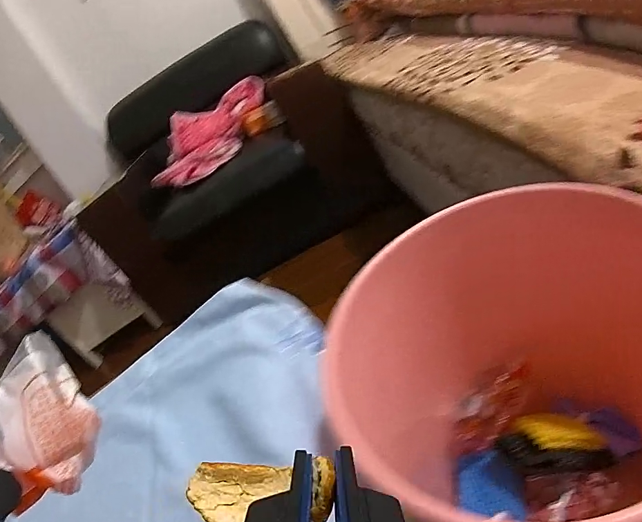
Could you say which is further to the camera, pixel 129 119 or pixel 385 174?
pixel 129 119

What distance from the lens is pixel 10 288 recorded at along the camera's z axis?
1269 millimetres

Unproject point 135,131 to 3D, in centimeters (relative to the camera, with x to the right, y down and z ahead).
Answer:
(-75.2, -56.9, 160.0)

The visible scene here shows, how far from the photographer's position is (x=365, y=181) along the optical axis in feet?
4.323

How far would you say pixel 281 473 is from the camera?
0.131m

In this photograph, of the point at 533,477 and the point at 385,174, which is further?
the point at 385,174

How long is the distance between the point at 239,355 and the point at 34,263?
1.346 metres

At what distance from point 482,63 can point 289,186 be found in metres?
0.760

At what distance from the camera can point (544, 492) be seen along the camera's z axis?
0.260 meters

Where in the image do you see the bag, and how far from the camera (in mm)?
[45,421], 133 mm

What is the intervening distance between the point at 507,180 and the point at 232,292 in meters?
0.389

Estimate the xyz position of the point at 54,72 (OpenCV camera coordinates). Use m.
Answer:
(-1.161, -0.921, 1.512)

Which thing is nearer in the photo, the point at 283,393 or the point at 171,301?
the point at 283,393

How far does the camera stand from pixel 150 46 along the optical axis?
5.298 feet

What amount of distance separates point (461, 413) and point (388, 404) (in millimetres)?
112

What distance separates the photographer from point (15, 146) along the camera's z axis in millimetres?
1640

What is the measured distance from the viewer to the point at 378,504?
8.5cm

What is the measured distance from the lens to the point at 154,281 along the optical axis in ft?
4.455
